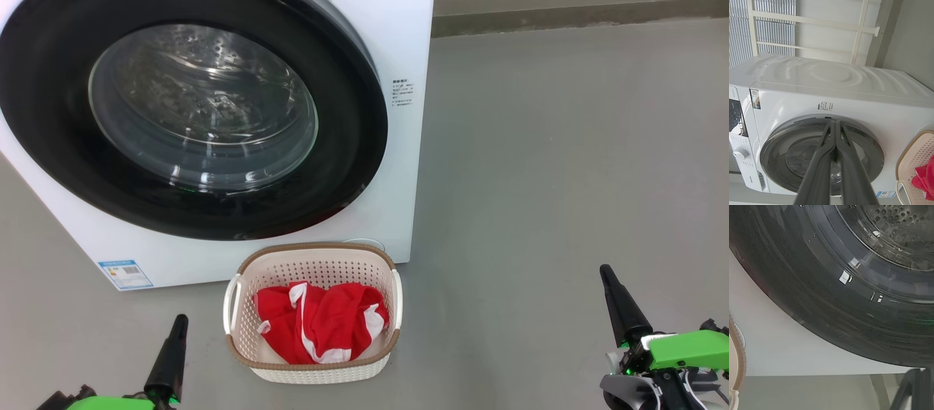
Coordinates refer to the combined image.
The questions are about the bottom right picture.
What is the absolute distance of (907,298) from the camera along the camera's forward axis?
43.2cm

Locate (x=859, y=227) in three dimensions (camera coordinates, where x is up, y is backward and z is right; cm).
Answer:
(11.6, -45.5, 4.3)

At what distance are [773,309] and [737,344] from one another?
3.79 inches

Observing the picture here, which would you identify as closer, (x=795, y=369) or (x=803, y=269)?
(x=803, y=269)

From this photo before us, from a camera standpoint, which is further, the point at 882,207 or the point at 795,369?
the point at 795,369

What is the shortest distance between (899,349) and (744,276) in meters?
0.260

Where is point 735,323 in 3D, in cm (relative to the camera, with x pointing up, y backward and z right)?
(-3.2, -57.1, -15.8)

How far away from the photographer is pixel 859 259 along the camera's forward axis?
0.458 meters

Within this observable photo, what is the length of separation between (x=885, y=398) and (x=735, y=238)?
5.092 ft

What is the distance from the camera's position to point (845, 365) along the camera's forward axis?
55.6 centimetres

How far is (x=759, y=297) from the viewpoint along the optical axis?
52.2 centimetres

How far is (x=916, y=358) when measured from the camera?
43.9cm

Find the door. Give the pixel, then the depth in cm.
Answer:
[922,240], 42.9 cm

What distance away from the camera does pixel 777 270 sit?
436mm

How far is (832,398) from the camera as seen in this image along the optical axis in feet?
4.055

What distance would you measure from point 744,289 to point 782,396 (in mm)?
489

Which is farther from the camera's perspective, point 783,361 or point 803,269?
point 783,361

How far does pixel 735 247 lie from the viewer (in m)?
0.434
